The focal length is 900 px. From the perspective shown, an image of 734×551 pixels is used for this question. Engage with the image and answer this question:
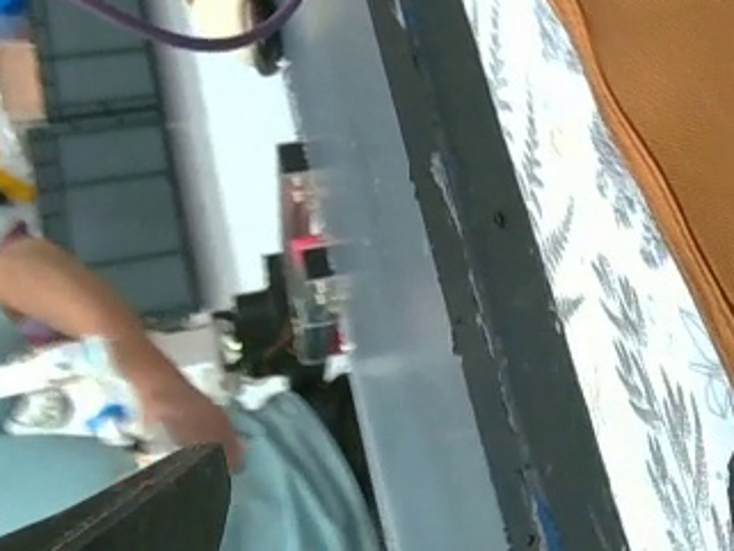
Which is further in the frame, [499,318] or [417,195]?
[417,195]

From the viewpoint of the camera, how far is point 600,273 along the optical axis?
9.06 inches

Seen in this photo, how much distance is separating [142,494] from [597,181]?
0.145 meters

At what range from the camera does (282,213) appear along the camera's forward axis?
0.962 meters

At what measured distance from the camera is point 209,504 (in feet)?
0.470

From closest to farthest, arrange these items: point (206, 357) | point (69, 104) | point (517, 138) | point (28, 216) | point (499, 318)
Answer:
point (517, 138) → point (499, 318) → point (206, 357) → point (69, 104) → point (28, 216)

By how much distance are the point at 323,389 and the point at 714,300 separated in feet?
3.197

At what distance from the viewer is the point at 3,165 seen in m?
2.525

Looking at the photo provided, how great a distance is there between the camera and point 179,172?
2.468 m

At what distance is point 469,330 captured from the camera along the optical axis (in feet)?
1.219

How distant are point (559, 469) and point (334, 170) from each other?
434mm

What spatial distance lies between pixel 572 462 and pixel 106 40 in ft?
8.288

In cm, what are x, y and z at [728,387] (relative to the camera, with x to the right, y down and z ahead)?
(7.4, 2.3, 17.5)

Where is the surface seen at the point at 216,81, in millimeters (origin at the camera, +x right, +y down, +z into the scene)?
(-399, -522, 2555)

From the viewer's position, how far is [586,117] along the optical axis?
0.225 metres

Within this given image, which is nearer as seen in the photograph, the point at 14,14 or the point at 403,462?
the point at 403,462

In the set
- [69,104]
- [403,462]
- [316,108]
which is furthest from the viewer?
[69,104]

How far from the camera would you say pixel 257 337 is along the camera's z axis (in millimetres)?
1098

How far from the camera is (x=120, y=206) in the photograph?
2418 millimetres

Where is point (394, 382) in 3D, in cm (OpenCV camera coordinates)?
(1.9, 7.1, 59.0)

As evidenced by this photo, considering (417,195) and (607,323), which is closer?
(607,323)

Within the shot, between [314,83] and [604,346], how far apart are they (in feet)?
1.711

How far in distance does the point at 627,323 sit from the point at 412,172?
0.217 m
